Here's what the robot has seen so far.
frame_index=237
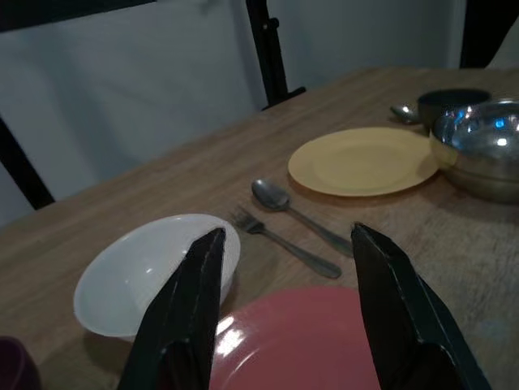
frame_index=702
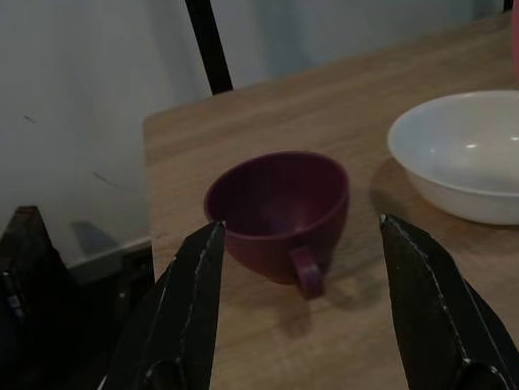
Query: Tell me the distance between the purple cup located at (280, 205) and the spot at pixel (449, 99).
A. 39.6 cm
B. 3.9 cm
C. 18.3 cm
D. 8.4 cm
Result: C
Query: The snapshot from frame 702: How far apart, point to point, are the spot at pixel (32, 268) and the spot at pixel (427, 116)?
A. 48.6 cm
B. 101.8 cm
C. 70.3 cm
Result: B
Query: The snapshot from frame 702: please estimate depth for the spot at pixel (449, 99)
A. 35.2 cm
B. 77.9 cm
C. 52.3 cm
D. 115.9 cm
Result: A
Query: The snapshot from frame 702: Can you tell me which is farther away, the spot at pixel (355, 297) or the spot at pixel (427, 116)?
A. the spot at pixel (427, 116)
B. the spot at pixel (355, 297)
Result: A
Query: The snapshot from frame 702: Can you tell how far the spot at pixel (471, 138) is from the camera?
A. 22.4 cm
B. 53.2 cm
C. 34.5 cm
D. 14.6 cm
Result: C
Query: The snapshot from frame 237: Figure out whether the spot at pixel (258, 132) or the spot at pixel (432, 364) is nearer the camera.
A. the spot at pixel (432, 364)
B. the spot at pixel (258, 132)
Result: A
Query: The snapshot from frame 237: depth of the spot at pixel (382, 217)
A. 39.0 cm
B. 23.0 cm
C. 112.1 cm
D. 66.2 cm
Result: A
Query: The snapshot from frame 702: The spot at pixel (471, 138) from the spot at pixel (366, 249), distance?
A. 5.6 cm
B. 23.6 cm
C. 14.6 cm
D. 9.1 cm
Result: C
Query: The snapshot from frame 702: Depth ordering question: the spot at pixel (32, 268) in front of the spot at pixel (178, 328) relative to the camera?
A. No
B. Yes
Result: A
